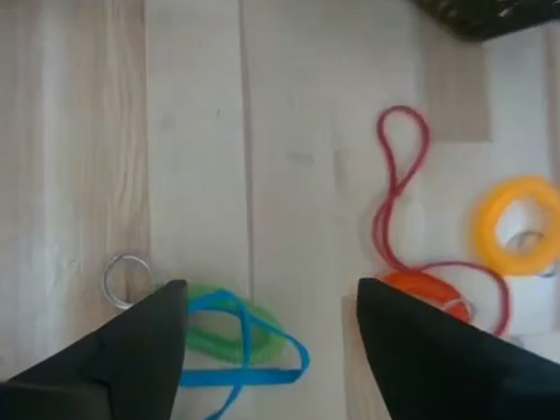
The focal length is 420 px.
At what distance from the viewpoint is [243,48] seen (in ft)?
0.644

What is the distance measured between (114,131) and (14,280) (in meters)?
0.075

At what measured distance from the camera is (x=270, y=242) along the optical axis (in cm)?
19.2

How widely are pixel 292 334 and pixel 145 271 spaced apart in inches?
2.84

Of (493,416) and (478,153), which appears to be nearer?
(493,416)

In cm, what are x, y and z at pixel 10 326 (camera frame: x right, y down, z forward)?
(-11.0, 4.8, 15.8)

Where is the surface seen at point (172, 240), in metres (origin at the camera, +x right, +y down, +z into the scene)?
(-0.047, 0.014, 0.179)

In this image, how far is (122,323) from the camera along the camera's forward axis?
7.5 cm

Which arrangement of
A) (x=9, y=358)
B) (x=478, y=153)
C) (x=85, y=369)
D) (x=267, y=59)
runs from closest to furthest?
(x=85, y=369) < (x=9, y=358) < (x=267, y=59) < (x=478, y=153)

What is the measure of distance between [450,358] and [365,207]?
138mm

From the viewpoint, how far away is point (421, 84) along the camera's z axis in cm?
22.1

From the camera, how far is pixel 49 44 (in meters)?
0.172

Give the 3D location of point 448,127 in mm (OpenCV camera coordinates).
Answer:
(86, -42, 223)

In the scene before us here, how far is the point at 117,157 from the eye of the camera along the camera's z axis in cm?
17.6

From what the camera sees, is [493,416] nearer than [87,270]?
Yes

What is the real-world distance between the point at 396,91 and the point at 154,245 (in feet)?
0.461

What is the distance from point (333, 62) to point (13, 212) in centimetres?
16.1

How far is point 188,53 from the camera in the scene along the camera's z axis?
0.619ft

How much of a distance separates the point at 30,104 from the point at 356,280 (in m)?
0.166

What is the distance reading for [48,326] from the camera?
162mm

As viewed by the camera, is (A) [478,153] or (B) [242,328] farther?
(A) [478,153]

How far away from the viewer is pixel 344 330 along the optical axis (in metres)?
0.198

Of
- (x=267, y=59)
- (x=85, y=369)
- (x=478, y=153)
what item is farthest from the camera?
(x=478, y=153)
